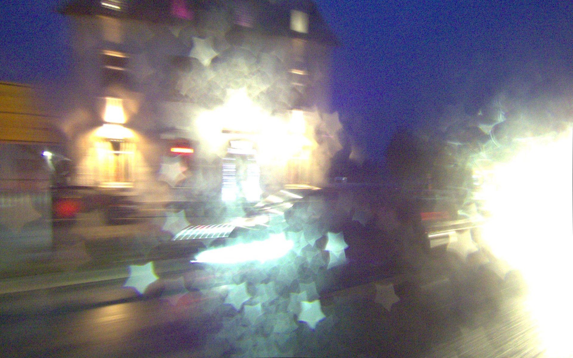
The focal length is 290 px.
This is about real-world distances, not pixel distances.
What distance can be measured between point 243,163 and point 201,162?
218 centimetres

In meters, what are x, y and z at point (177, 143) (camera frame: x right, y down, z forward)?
(-5.75, -1.87, 15.20)

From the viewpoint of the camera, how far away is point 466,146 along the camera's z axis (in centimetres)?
6837

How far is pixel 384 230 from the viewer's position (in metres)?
4.08

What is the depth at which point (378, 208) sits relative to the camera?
4264 millimetres

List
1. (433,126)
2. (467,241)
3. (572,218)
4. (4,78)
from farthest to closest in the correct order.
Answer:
1. (433,126)
2. (572,218)
3. (467,241)
4. (4,78)

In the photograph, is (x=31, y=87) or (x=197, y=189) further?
(x=197, y=189)

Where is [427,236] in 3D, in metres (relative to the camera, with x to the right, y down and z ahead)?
(2.12, 0.82, 4.48)

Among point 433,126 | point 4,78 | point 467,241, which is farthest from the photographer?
point 433,126

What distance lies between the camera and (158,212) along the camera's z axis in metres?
15.0

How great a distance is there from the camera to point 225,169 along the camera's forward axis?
15.7m

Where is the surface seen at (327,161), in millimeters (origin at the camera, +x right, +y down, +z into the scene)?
(2200, -1058, 16827)

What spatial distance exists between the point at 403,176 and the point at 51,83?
35.5 m

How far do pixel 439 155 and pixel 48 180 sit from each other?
3957cm

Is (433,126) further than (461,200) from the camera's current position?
Yes

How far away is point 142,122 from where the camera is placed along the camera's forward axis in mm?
14695

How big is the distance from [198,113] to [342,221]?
13379mm

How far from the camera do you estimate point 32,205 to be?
4.67 metres

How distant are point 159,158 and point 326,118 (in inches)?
362

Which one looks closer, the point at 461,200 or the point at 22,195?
the point at 22,195

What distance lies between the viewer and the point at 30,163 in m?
4.69

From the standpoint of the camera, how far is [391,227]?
4.13 metres

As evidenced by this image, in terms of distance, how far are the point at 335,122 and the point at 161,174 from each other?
971 centimetres
